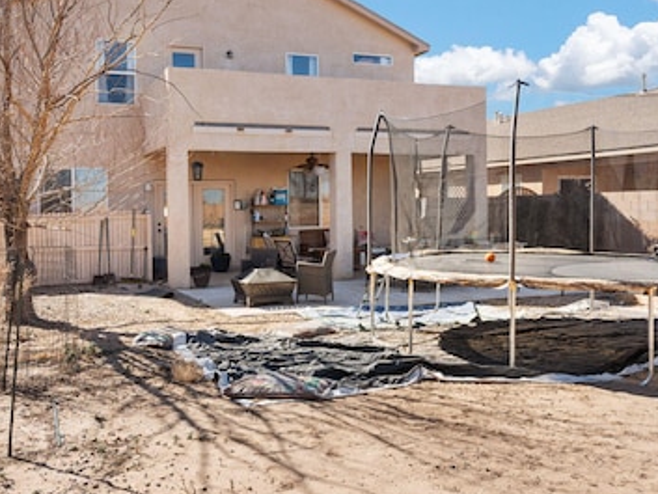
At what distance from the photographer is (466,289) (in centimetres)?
1425

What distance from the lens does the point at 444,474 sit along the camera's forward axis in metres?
4.50

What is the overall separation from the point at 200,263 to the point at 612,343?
9.53 m

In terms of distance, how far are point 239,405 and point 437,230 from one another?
492 cm

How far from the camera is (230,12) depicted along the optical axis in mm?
16272

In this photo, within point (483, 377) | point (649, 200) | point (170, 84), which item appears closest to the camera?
point (483, 377)

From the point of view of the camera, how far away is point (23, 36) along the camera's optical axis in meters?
9.36

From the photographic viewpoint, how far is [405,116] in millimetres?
15082

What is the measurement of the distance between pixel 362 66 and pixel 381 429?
45.6 feet

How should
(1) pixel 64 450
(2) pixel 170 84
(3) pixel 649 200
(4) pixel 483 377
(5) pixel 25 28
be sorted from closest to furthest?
(1) pixel 64 450 → (4) pixel 483 377 → (5) pixel 25 28 → (2) pixel 170 84 → (3) pixel 649 200

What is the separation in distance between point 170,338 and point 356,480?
449 centimetres

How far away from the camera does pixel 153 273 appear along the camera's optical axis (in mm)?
14538

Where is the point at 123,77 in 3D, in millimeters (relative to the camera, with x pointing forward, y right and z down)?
(15325, -4477, -3704)

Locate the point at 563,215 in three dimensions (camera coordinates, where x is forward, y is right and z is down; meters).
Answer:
(16.59, 5.29, -0.74)

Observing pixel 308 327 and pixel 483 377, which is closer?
pixel 483 377

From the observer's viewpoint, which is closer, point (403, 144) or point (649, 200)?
point (403, 144)

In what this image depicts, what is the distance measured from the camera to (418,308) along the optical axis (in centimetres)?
1176

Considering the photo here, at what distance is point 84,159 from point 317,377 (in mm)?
10122

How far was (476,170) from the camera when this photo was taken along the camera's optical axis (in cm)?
1143

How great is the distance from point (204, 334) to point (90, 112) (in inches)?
317

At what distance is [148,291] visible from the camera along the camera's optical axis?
43.2ft

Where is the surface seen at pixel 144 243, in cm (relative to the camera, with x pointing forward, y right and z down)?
(1445, -375, -8)

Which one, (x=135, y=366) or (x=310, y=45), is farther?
(x=310, y=45)
